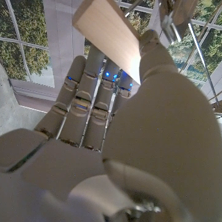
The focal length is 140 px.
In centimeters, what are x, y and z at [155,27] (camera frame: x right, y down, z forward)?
(16.4, -28.4, 51.9)

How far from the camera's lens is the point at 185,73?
63.0 centimetres

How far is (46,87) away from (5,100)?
0.322 metres

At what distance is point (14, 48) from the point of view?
617 millimetres

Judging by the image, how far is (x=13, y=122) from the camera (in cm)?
95.1

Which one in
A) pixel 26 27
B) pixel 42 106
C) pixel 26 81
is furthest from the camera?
pixel 42 106

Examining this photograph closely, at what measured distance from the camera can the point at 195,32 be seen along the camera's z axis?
522 millimetres

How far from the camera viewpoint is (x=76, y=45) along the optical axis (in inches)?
23.15

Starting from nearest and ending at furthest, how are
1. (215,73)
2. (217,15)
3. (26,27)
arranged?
(217,15) < (26,27) < (215,73)

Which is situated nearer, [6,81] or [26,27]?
[26,27]

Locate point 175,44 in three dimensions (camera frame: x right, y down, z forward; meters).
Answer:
(0.254, -0.241, 0.556)

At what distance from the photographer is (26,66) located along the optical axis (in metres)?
0.674

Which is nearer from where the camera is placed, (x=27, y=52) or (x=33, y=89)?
(x=27, y=52)

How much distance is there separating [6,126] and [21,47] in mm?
532

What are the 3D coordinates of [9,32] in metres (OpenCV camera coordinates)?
(-0.424, -0.303, 0.574)

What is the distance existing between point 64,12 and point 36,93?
0.453m

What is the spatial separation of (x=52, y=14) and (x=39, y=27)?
0.257 ft

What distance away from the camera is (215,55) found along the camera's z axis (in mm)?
569

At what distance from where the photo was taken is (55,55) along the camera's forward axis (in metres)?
0.623

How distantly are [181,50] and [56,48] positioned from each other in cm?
52.5

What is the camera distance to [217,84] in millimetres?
643

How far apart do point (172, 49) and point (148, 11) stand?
0.165 meters

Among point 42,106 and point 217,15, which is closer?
point 217,15
